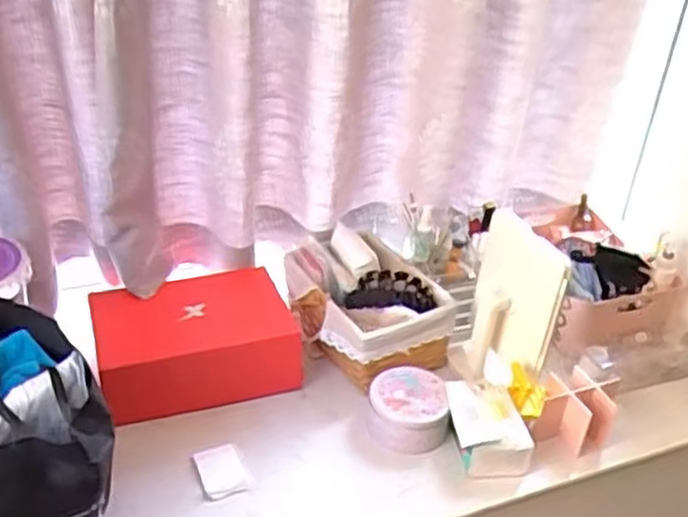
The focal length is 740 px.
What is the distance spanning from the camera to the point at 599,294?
134.9 cm

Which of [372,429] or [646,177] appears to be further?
[646,177]

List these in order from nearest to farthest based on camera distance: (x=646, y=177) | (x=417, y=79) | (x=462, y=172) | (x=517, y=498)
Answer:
(x=517, y=498), (x=417, y=79), (x=462, y=172), (x=646, y=177)

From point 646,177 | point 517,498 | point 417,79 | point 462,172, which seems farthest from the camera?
point 646,177

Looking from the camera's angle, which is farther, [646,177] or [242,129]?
[646,177]

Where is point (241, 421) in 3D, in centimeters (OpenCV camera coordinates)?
(-16.8, 26.6, 120.8)

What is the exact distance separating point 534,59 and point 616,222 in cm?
50.6

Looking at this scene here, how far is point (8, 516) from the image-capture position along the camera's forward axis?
2.604ft

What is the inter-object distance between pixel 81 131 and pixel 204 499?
0.597 metres

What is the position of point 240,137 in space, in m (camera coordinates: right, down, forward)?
(-0.164, -0.191, 1.173)

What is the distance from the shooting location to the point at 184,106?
121.8cm

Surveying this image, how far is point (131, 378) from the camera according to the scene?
3.786ft

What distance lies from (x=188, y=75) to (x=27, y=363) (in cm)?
51.4

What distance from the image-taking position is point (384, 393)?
1.200m

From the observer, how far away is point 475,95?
4.349ft

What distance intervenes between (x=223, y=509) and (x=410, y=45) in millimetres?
824

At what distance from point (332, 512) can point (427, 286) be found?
0.422 m

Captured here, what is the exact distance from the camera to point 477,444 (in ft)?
3.696

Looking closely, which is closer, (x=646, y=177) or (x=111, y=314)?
(x=111, y=314)

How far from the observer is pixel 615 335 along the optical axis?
53.92 inches

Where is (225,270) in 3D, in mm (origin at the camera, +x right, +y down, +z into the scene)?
(-220, 23, 1372)

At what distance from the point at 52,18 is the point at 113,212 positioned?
306 millimetres

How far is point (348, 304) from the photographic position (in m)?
1.300
